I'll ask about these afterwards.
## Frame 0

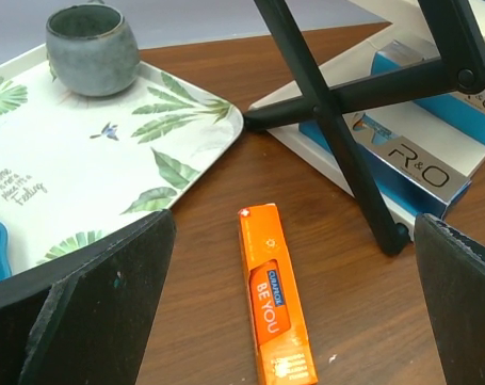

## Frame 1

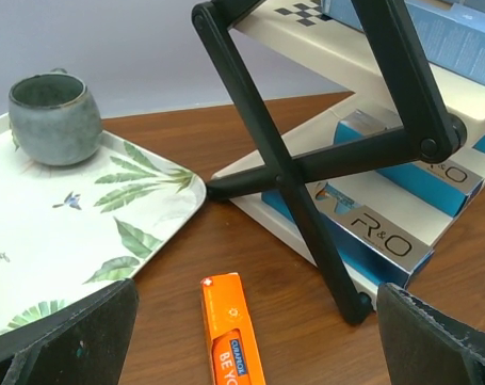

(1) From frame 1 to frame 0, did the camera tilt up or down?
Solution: Down.
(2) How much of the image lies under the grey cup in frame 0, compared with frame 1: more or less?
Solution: More.
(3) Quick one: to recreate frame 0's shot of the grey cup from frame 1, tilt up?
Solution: No.
